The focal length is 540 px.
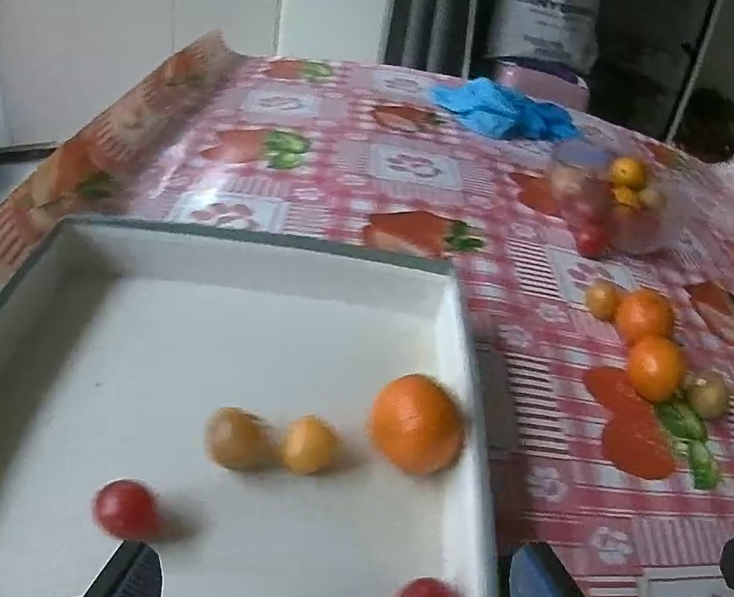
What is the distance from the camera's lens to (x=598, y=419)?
0.250 meters

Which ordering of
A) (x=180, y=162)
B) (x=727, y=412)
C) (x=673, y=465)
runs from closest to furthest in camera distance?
1. (x=673, y=465)
2. (x=727, y=412)
3. (x=180, y=162)

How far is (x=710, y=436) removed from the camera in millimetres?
255

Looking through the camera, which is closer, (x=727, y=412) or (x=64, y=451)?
(x=64, y=451)

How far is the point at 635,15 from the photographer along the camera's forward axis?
1.519m

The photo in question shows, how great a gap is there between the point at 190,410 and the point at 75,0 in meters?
1.536

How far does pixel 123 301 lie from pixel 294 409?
0.111m

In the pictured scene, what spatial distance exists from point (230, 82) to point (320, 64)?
140mm

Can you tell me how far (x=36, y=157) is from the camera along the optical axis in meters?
1.497

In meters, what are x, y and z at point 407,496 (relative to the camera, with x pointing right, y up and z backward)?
(0.016, -0.076, -0.196)

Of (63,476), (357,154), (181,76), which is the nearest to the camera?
(63,476)

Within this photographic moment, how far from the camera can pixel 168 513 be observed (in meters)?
0.172

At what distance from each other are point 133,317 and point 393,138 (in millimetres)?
314

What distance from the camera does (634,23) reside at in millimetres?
1539

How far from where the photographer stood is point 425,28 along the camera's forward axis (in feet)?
4.080

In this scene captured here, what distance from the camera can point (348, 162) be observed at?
42.3cm

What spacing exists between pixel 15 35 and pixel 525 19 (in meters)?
1.423

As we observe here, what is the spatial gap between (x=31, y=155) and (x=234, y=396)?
68.02 inches

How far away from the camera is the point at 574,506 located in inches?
8.17

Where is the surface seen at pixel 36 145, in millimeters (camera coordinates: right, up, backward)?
(-1045, 551, -1464)

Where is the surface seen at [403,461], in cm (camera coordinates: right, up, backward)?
(1.4, -6.0, -19.1)

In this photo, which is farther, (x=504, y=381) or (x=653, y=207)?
(x=653, y=207)

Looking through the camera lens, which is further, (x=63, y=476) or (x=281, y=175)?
(x=281, y=175)
